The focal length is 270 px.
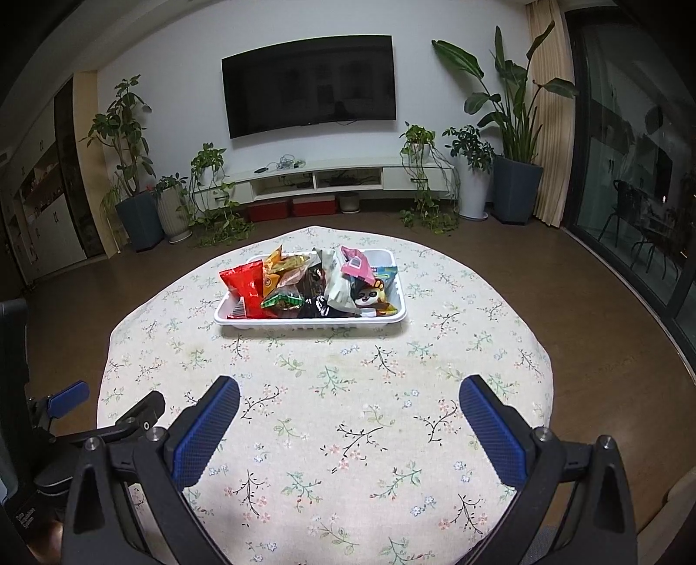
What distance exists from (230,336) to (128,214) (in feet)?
7.961

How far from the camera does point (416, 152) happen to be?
1.714m

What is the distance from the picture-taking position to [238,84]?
4.959 ft

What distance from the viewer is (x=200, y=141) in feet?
5.821

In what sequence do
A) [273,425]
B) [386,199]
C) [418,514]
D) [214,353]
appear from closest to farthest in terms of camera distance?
[418,514] < [273,425] < [214,353] < [386,199]

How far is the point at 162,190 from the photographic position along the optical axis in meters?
1.687

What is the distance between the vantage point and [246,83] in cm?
151.6

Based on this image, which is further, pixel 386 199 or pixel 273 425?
pixel 386 199

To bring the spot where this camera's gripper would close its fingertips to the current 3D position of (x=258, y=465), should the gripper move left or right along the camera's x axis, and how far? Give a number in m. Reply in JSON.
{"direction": "left", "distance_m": 0.090}

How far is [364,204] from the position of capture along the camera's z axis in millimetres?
2167

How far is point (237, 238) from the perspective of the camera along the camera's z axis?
186.4 cm

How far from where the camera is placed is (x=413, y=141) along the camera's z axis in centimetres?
168.4

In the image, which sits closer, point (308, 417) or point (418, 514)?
point (418, 514)

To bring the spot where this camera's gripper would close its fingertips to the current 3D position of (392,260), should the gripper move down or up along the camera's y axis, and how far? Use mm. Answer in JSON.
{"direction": "up", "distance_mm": 109}

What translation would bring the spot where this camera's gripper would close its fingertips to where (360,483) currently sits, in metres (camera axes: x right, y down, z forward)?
(0.010, 0.127, 0.072)

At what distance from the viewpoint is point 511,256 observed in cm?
147.3

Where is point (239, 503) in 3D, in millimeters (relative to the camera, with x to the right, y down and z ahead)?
(-102, 187, 181)

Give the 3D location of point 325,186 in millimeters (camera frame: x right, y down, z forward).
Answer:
(-179, -892, 1922)

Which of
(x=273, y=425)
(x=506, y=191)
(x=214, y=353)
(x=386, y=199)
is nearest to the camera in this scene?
(x=273, y=425)

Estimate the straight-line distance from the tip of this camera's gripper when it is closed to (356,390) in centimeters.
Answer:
17.1

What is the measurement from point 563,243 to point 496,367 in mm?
2167

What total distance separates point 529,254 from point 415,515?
6.022 ft

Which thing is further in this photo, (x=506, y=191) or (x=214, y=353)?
(x=506, y=191)

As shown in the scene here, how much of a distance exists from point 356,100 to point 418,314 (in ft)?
6.870

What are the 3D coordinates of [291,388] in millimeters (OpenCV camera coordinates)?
(-66, 100, 293)

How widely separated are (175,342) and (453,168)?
2075mm

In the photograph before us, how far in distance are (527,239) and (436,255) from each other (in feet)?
5.504
